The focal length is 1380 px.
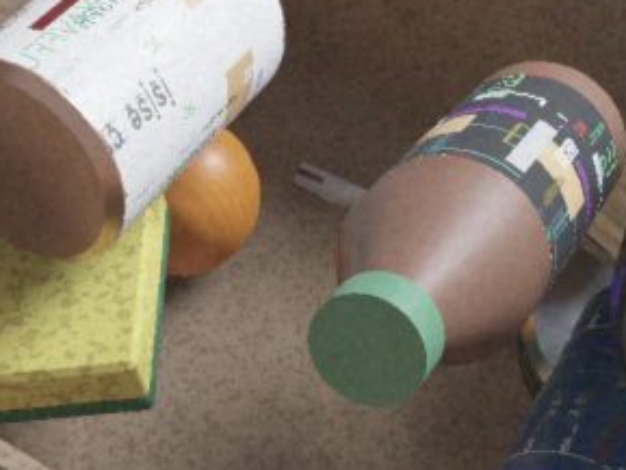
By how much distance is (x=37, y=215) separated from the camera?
0.423 metres

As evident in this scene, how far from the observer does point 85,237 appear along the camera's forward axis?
1.372 feet

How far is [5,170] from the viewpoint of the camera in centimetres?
41.8

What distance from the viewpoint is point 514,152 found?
1.250 ft

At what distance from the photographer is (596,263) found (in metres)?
0.494

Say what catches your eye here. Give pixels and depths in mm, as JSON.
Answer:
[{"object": "sponge", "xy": [70, 328], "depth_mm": 431}, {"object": "can", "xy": [107, 85], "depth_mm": 402}, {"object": "bottle", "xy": [466, 232], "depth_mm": 348}]

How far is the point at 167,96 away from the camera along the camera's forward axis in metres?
0.419

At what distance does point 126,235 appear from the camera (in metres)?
0.456

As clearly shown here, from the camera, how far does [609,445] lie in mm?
393
